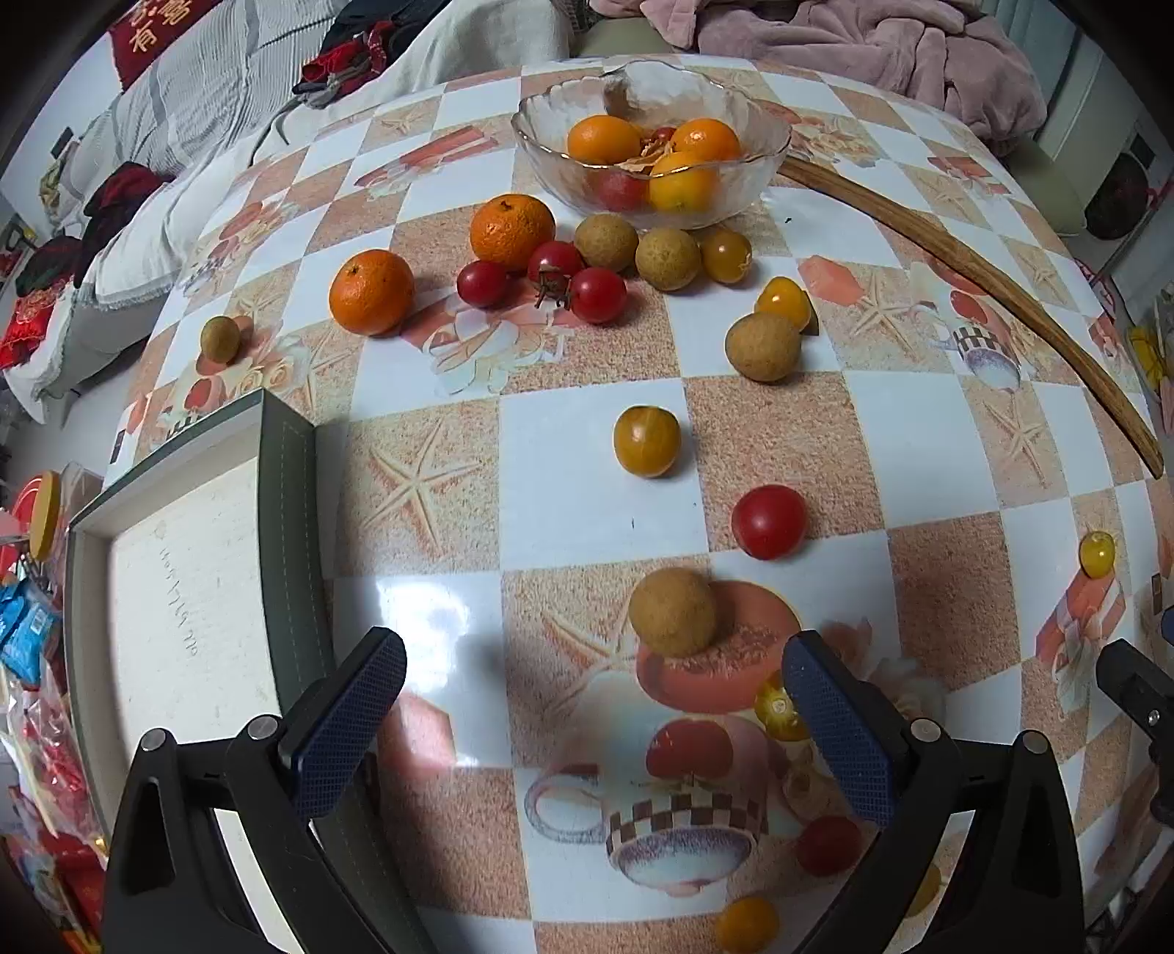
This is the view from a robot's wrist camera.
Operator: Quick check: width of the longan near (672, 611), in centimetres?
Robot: 2.4 centimetres
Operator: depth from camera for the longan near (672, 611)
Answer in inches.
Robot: 4.6 inches
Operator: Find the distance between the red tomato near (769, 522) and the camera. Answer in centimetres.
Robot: 12.2 centimetres
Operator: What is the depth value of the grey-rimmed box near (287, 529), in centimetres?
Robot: 13.3 centimetres
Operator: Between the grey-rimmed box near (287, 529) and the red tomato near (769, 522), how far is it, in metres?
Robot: 0.158 metres
